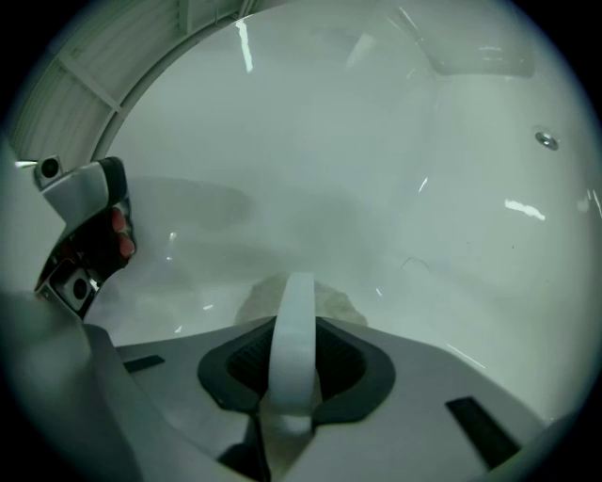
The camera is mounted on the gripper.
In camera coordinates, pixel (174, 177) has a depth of 18 cm.
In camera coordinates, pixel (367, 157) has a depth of 22 cm.
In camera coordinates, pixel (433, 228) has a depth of 20 cm.
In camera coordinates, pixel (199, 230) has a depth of 19 cm.
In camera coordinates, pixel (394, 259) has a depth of 22 cm.
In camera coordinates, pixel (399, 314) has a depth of 19 cm.
